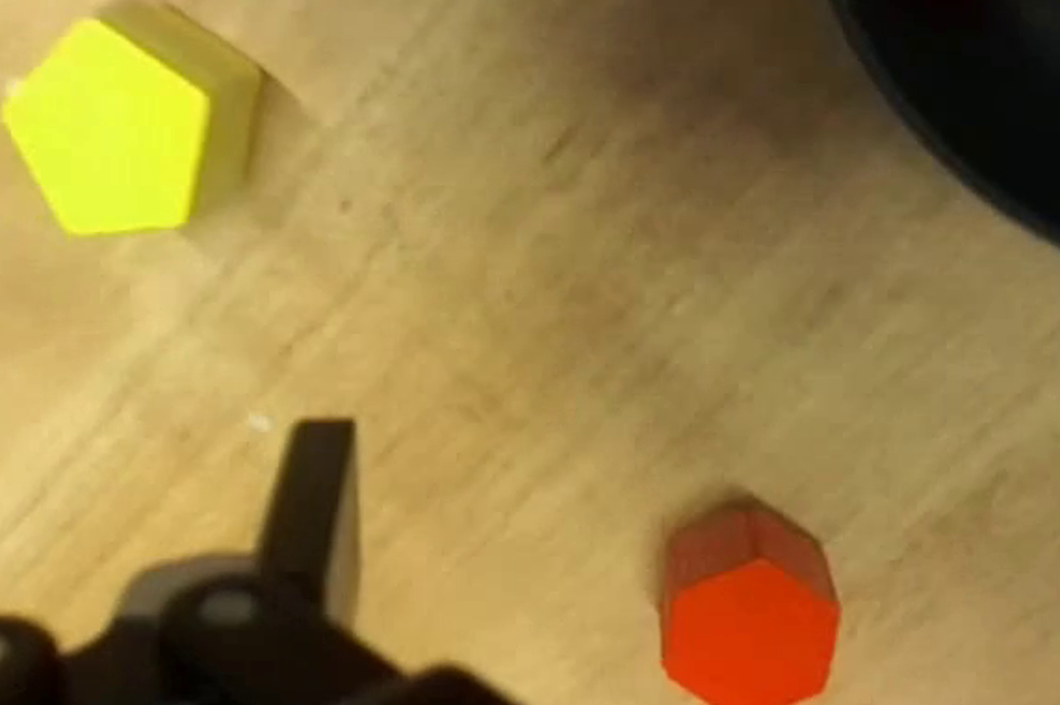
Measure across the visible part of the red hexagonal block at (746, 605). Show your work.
True span ≈ 3.7 cm
Opposite edges: (657, 610), (837, 601)
Span in pixels = √((837 - 657)² + (610 - 601)²) = 180 px
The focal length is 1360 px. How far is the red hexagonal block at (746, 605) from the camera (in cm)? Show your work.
Distance = focal length × true span / span in pixels = 1360 × 3.7 / 180 = 28.0 cm
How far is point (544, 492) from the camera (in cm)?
31.0
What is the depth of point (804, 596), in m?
0.280
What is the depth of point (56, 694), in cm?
10.7
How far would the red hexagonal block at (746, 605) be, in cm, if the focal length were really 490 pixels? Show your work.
Distance = focal length × true span / span in pixels = 490 × 3.7 / 180 = 10.1 cm
